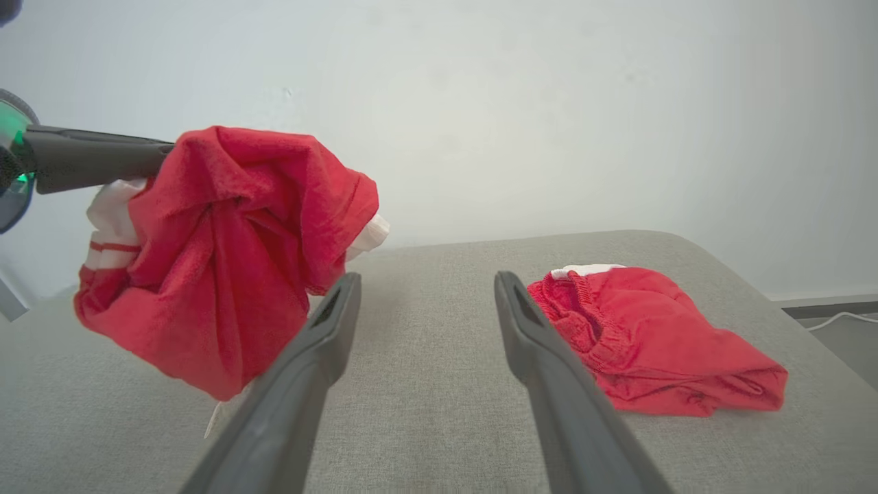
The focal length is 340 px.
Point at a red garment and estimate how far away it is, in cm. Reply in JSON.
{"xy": [254, 210], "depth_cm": 20.4}
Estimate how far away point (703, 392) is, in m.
0.240
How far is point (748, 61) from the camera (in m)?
0.522
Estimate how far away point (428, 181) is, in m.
0.626
